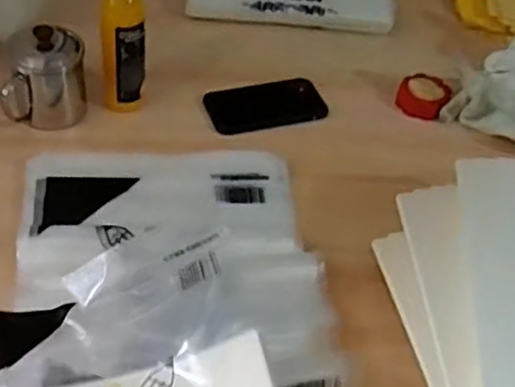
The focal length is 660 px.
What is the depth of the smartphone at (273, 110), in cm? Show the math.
Edge pixels: (208, 116), (322, 98)
True size parallel to the image plane ≈ 14.9 cm
Size in pixels = √((322 − 208)² + (116 − 98)²) = 115 px
Distance from the camera = focal length × true size ÷ size in pixels = 660 × 14.9 ÷ 115 = 85.5 cm
